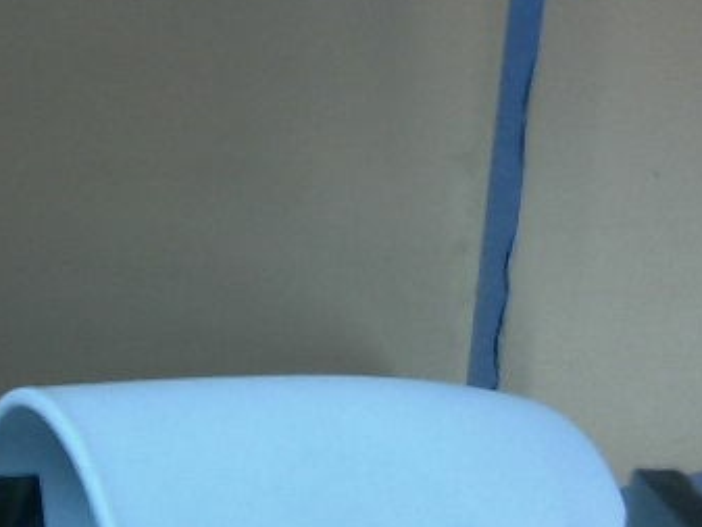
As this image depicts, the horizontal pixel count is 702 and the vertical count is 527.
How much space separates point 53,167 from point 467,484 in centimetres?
9.1

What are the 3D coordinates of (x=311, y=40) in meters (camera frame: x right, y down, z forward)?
(-0.008, -0.044, 0.194)

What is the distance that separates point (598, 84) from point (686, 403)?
9.5 centimetres

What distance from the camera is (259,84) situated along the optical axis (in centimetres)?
19.0

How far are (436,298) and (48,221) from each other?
90mm

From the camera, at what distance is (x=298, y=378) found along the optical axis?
17.2cm

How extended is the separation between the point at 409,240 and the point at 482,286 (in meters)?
0.02

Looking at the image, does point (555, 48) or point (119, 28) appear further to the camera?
point (555, 48)

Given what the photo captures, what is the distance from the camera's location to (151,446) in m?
0.13

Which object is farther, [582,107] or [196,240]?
[582,107]

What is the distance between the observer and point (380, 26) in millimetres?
201

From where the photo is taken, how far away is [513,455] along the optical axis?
17.3cm

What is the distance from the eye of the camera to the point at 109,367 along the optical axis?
0.19 metres

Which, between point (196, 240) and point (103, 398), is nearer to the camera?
point (103, 398)

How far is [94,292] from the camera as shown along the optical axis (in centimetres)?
18.1

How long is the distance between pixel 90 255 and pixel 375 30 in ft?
0.24

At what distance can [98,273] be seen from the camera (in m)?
0.18

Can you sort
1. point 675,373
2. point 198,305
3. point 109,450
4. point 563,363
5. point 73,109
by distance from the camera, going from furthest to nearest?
point 675,373, point 563,363, point 198,305, point 73,109, point 109,450

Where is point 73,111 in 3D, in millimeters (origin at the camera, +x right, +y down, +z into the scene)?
(-50, -28, 172)

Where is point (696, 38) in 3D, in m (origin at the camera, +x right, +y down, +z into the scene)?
(0.084, -0.055, 0.247)

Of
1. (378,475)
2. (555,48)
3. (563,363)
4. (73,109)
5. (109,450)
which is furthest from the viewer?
(563,363)

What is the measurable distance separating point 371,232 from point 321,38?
0.04m

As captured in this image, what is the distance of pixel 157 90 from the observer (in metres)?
0.18
